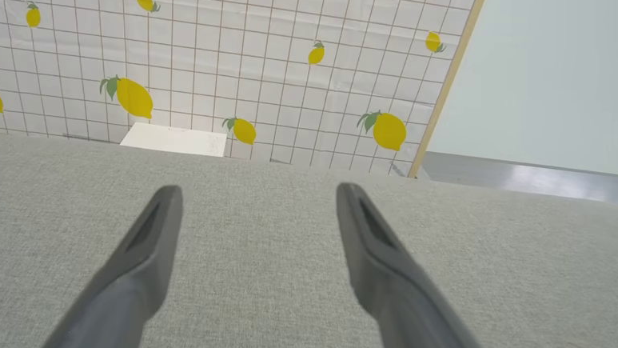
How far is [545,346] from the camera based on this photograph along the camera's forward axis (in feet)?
0.85

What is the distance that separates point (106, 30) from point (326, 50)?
1.515 feet

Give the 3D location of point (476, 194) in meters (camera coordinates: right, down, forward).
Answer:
(0.177, 0.021, 0.448)

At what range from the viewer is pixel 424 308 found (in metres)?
0.07

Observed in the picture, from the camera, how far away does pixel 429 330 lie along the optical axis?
69 millimetres

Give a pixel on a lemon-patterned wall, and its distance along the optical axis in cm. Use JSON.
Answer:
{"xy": [173, 15], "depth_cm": 74.6}

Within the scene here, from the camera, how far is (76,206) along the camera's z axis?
0.28 m

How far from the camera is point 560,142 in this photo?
4.085 ft

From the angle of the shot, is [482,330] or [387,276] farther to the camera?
[482,330]

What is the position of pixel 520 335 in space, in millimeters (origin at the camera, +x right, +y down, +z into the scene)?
(130, 101, 263)

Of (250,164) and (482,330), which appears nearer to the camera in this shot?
(482,330)

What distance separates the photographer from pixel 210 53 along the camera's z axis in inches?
31.38

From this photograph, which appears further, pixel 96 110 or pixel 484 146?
pixel 484 146

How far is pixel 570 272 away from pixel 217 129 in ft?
2.36

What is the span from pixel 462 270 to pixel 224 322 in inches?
7.21

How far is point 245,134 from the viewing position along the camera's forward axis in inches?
35.69

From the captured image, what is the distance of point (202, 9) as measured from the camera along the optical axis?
2.462ft

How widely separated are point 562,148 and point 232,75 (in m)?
1.01
